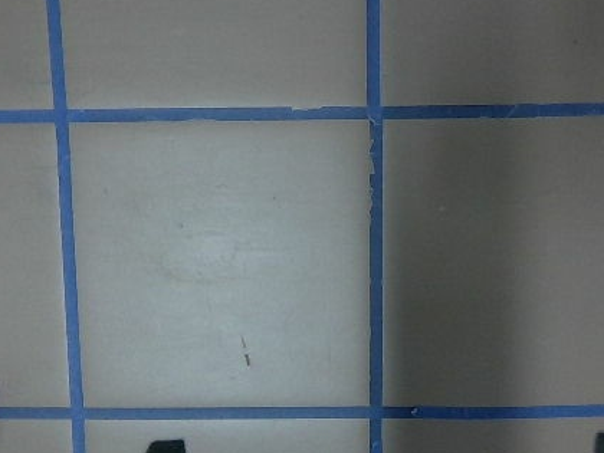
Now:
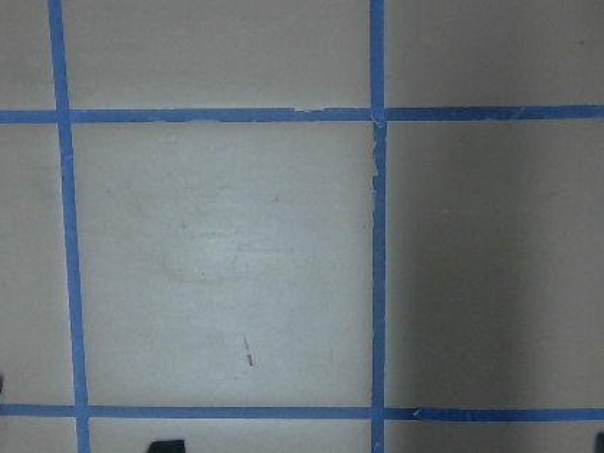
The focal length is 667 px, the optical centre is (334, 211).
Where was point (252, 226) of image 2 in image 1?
[250, 225]
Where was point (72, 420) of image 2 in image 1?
[68, 423]
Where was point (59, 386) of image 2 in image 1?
[55, 388]
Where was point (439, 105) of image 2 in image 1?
[435, 104]
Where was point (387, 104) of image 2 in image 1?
[383, 102]
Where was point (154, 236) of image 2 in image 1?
[152, 235]
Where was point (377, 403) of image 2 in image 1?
[375, 402]
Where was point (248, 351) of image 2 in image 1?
[245, 351]
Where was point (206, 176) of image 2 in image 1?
[204, 175]
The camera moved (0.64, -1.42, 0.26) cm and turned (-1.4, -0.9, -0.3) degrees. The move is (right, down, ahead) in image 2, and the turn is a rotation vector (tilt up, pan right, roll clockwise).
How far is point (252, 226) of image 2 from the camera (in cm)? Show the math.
In image 1: (250, 225)
Lens distortion: small
Corrected for the turn = (250, 225) rotated by (1.4, 0.9, 0.3) degrees = (261, 208)
Parallax in y = 208 − 226 = -18 px
Pixels from centre = 208 − 211 = -3 px
Depth = (focal length × move down − pixels from centre × move ahead) / parallax = (667 × (-1.42) − (-3) × 0.26) / (-18) = (-947.14 − (-0.78)) / (-18) = -946.36 / (-18) = 52.6 cm
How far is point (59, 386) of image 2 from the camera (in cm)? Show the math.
In image 1: (55, 388)
Lens distortion: small
Corrected for the turn = (55, 388) rotated by (1.4, 0.9, 0.3) degrees = (68, 368)
Parallax in y = 368 − 386 = -18 px
Pixels from centre = 368 − 211 = 157 px
Depth = (focal length × move down − pixels from centre × move ahead) / parallax = (667 × (-1.42) − 157 × 0.26) / (-18) = (-947.14 − 40.82) / (-18) = -987.96 / (-18) = 54.9 cm
